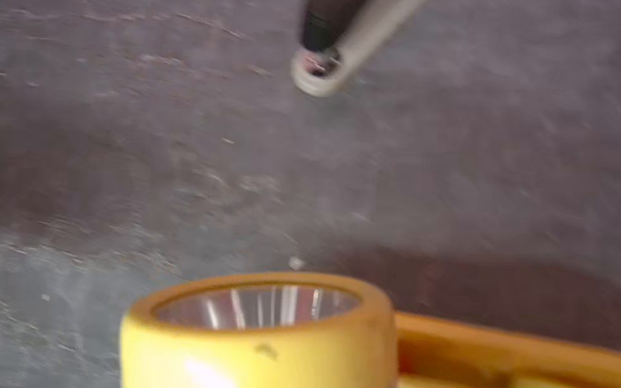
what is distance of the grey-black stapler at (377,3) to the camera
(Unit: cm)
29.9 cm
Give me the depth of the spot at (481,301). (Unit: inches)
10.5 in
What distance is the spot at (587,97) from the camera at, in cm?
31.6 cm
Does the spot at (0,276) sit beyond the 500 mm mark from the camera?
nope
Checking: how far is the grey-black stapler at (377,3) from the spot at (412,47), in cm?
4.9 cm
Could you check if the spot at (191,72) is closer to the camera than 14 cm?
nope
